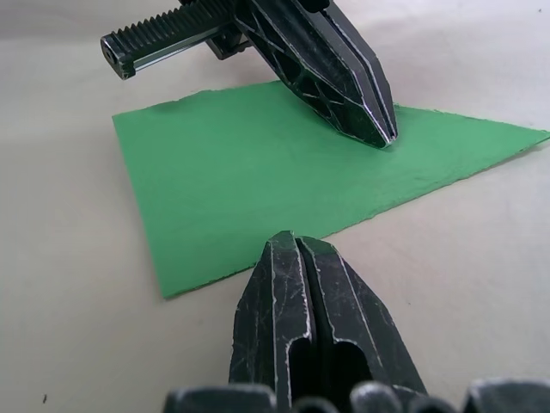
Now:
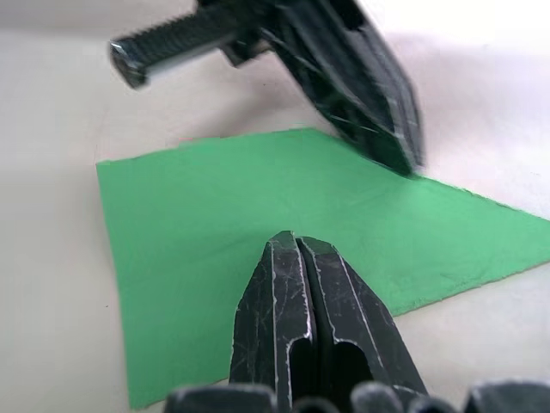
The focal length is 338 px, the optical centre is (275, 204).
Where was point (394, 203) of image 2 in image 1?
[372, 171]
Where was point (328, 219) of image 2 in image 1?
[310, 189]
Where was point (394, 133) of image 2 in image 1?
[363, 104]
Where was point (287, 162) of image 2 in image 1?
[271, 143]
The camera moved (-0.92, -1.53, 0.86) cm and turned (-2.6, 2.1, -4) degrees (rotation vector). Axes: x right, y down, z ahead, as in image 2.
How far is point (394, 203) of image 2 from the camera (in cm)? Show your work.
Same point in image 1: (372, 171)
Lens distortion: small
Without the rotation = (372, 171) rotated by (2.6, -2.1, 4) degrees = (362, 162)
Disparity in y = 162 - 203 = -41 px
Pixels from centre = 162 - 204 = -42 px
Depth = (focal length * move down - pixels from centre * move ahead) / disparity = (338 * (-1.53) - (-42) * 0.86) / (-41) = (-517.14 - (-36.12)) / (-41) = -481.02 / (-41) = 11.7 cm
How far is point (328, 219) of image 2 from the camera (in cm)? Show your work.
Same point in image 1: (310, 189)
Lens distortion: small
Without the rotation = (310, 189) rotated by (2.6, -2.1, 4) degrees = (299, 176)
Disparity in y = 176 - 219 = -43 px
Pixels from centre = 176 - 204 = -28 px
Depth = (focal length * move down - pixels from centre * move ahead) / disparity = (338 * (-1.53) - (-28) * 0.86) / (-43) = (-517.14 - (-24.08)) / (-43) = -493.06 / (-43) = 11.5 cm
